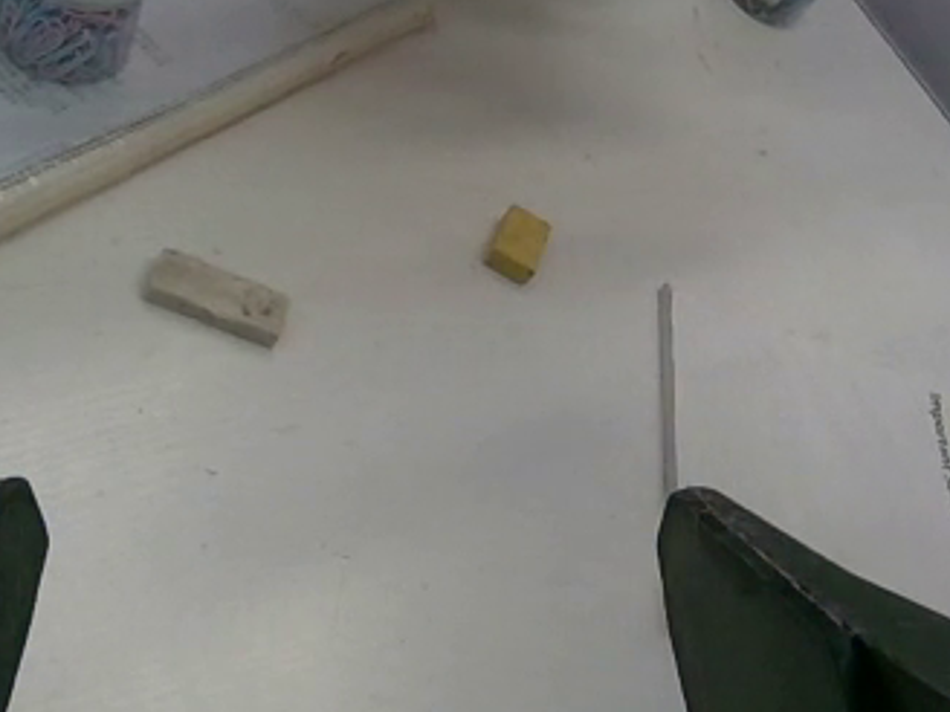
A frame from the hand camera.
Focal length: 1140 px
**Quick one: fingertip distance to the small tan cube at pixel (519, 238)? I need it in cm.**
38 centimeters

